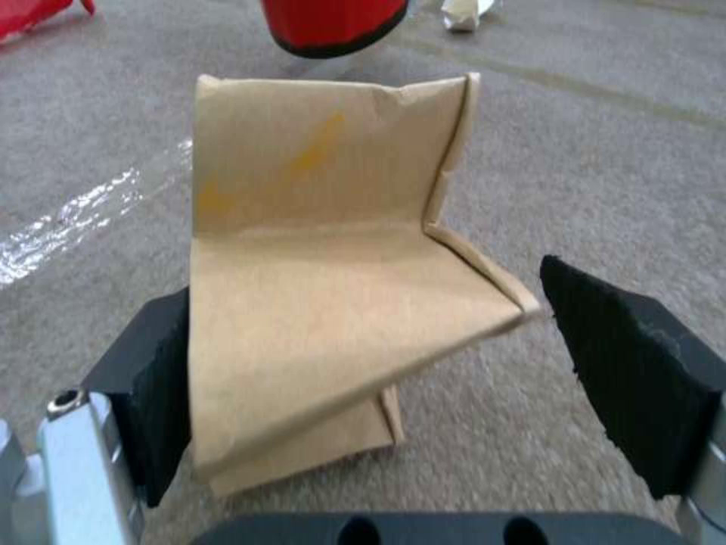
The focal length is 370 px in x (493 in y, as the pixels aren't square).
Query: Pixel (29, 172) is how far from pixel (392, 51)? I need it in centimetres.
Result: 38.9 centimetres
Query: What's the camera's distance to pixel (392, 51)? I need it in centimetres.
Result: 48.2 centimetres
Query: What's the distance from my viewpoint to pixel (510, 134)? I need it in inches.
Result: 13.2 inches
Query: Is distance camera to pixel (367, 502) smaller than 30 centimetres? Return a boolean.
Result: true
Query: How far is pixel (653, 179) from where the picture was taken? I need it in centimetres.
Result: 29.6 centimetres
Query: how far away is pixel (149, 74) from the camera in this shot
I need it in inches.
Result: 15.8 inches
